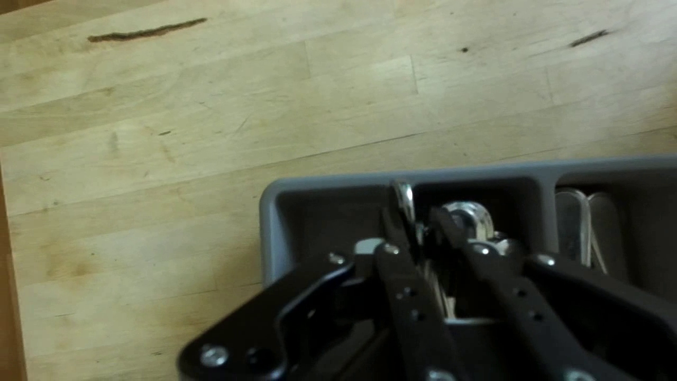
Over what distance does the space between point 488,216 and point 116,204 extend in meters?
0.222

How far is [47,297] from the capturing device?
25.1 centimetres

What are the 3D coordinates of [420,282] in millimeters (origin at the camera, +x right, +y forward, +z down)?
(21, 101, 24)

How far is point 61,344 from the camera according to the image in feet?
0.815

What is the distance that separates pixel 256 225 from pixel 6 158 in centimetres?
17.9

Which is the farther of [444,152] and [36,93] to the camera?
[36,93]

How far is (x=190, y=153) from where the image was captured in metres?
0.242

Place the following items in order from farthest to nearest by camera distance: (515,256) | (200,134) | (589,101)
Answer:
(200,134) → (589,101) → (515,256)

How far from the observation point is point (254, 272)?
23.4 cm

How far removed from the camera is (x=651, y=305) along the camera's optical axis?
0.099 m

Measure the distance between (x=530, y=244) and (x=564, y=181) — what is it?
0.113 ft

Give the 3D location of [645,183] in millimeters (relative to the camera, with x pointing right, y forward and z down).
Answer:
(142, 182, -4)

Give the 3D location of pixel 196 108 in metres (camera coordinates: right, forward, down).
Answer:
(-0.091, 0.243, -0.053)

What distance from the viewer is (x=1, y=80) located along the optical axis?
0.862 ft

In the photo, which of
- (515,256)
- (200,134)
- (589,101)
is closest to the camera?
(515,256)

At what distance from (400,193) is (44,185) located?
23.5 cm

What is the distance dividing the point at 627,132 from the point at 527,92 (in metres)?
0.056

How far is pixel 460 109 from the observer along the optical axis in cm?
22.2

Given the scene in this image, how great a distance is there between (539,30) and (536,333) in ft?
0.636

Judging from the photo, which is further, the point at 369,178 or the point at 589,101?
the point at 589,101

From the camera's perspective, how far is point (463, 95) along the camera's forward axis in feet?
0.728

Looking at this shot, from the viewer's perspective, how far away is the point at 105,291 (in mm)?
246

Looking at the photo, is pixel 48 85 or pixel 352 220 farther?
pixel 48 85
